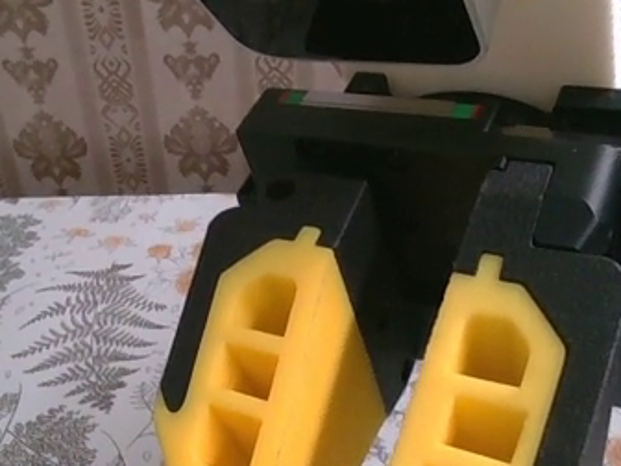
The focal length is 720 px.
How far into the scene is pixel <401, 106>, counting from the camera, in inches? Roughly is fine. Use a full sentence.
Pixel <401, 106> lies at roughly 5 inches from the camera.

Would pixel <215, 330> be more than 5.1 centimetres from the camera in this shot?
Yes

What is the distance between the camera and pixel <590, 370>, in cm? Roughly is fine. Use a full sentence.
The distance between the lens and pixel <590, 370> is 10 centimetres.

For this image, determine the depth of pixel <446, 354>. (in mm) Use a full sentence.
Seen from the camera, pixel <446, 354> lies at a depth of 107 millimetres.

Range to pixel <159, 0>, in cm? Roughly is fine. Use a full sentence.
Measured from the camera, pixel <159, 0> is 61 centimetres away.

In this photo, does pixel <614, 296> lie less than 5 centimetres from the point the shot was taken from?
No

